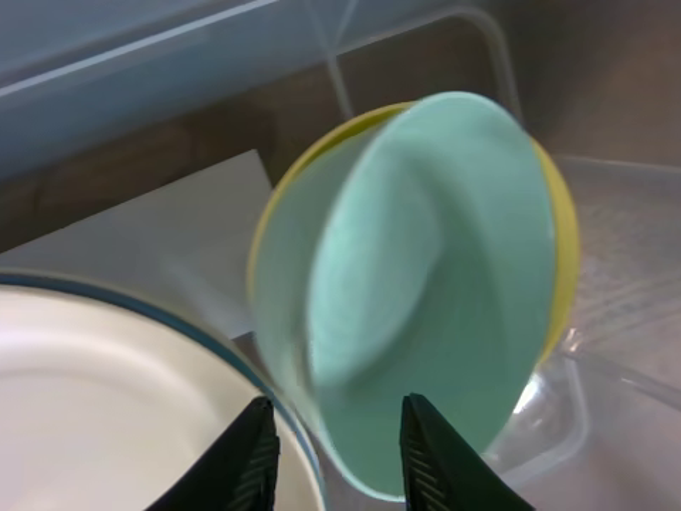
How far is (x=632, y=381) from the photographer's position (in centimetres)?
26.3

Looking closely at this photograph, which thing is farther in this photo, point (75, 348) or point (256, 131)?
point (256, 131)

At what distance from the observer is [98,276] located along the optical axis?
0.187m

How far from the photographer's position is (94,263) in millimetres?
186

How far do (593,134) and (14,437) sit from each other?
0.920 feet

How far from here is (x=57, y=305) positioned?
128 millimetres

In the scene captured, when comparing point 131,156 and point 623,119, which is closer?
point 131,156

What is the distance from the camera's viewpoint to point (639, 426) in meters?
0.273

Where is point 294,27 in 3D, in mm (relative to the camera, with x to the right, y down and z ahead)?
(-18, -90, 182)

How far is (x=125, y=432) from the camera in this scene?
0.181m

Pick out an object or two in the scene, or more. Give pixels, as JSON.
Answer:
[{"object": "yellow bowl", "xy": [561, 242]}]

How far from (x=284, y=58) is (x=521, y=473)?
0.251 meters

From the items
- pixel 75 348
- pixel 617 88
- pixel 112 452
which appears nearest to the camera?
pixel 75 348

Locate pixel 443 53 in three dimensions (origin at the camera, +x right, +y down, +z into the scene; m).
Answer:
(0.044, -0.087, 0.197)

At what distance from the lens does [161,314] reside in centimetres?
13.4

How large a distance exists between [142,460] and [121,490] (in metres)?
0.015

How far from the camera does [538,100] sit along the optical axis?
8.32 inches
